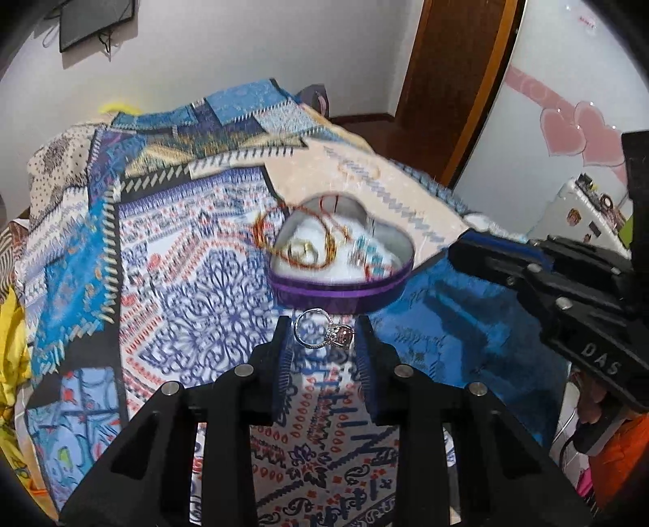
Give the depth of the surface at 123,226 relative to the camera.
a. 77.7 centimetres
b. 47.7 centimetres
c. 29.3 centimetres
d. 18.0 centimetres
d. 18.0 centimetres
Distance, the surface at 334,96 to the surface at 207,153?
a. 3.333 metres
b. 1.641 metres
b. 1.641 metres
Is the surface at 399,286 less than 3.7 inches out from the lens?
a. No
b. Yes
a. No
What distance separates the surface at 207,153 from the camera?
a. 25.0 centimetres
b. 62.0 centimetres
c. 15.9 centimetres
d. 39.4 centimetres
a. 25.0 centimetres
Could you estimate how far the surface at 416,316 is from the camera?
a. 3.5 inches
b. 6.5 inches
b. 6.5 inches
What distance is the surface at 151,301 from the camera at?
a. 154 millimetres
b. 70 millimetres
a. 154 millimetres
